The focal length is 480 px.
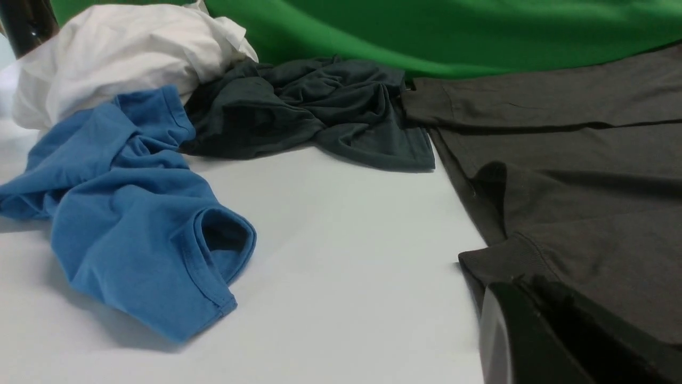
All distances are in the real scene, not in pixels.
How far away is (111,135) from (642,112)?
55.6cm

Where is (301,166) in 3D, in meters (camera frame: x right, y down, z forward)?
(-0.042, -0.032, 0.491)

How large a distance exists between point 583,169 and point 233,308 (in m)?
0.324

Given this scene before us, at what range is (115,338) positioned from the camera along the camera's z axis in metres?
0.323

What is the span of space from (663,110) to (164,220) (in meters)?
0.538

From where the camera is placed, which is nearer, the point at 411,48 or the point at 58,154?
the point at 58,154

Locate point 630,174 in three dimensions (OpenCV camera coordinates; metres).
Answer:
(0.253, -0.021, 0.425)

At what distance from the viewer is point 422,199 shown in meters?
0.429

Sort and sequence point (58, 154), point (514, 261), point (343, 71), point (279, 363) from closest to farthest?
1. point (279, 363)
2. point (514, 261)
3. point (58, 154)
4. point (343, 71)

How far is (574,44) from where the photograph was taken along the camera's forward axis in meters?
0.623

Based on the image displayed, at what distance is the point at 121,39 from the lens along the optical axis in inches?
18.77

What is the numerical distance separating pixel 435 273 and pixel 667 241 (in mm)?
174

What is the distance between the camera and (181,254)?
340mm

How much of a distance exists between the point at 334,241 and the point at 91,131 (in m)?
0.251

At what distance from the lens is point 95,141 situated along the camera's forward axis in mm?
437

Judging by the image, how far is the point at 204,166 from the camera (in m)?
0.507

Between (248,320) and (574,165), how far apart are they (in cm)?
33.2

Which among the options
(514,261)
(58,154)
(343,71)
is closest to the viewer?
(514,261)

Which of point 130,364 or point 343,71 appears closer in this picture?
point 130,364

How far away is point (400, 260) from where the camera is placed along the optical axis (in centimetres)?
36.5

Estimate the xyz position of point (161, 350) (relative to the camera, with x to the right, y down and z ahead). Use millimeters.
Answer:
(-117, 98, 312)

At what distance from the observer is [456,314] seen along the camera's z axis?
0.318 meters

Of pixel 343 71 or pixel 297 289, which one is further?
pixel 343 71
